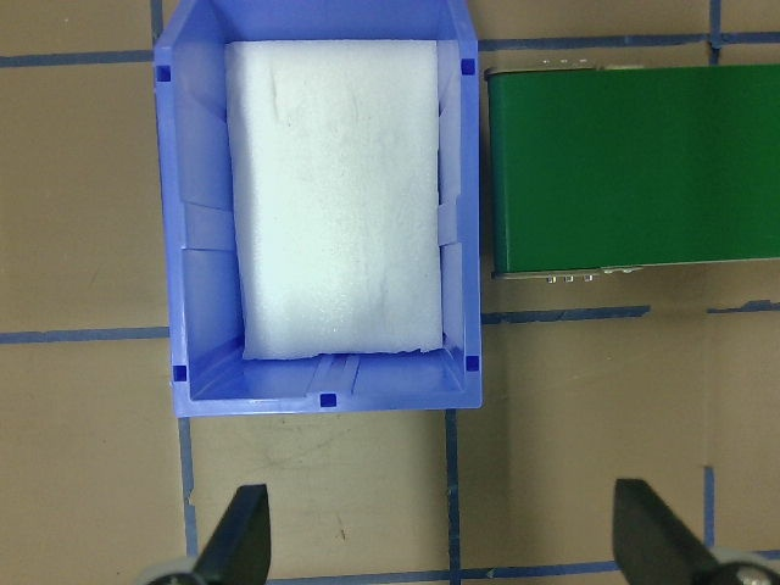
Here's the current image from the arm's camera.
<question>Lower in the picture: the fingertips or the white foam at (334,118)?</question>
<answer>The fingertips are lower in the picture.</answer>
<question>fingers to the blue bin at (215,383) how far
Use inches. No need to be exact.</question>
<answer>Looks like 11 in.</answer>
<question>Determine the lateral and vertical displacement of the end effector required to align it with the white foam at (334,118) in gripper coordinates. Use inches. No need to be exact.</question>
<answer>Go 2 in left and 7 in up.</answer>
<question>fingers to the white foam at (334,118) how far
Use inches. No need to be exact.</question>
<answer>Looks like 14 in.</answer>
